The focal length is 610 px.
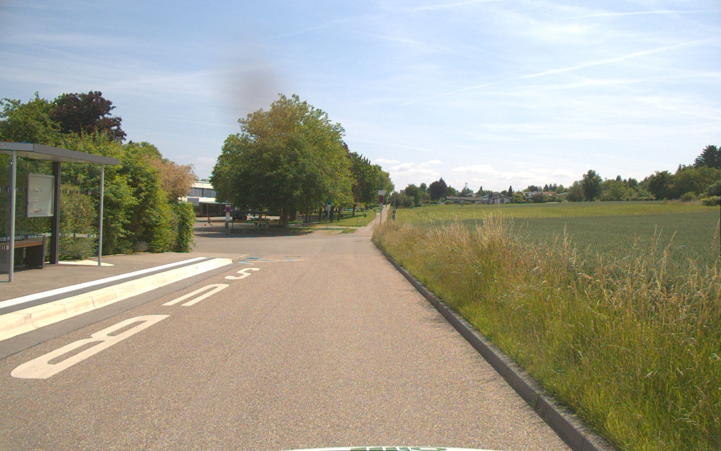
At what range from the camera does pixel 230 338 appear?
7.94 m

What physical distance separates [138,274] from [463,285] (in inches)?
315

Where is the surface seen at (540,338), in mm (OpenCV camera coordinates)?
(1828, 1172, 6376)

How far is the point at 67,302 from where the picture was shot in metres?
9.48

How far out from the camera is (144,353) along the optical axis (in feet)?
22.5

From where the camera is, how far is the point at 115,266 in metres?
15.6

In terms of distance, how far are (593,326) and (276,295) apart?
819 cm

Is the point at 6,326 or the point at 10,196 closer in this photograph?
the point at 6,326

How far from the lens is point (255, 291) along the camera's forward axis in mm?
13162

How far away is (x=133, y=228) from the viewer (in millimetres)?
21958

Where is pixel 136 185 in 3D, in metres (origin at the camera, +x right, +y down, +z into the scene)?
(-8.04, -1.22, 21.23)

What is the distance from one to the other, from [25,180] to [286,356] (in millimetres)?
10029

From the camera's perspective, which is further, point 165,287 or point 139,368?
point 165,287

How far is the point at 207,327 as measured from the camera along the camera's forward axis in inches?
341

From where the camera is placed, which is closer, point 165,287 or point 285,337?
point 285,337

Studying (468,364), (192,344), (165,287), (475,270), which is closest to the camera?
(468,364)

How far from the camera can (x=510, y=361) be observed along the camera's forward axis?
628 centimetres

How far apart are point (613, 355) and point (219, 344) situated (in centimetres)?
470

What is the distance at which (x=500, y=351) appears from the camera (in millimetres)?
6712

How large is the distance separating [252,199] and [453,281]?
184 feet

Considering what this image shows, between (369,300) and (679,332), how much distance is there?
26.5 ft

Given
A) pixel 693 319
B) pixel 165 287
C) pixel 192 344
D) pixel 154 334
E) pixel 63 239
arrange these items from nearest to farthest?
pixel 693 319, pixel 192 344, pixel 154 334, pixel 165 287, pixel 63 239

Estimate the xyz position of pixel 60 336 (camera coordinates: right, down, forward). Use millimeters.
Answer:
(-3923, 1405, 7774)
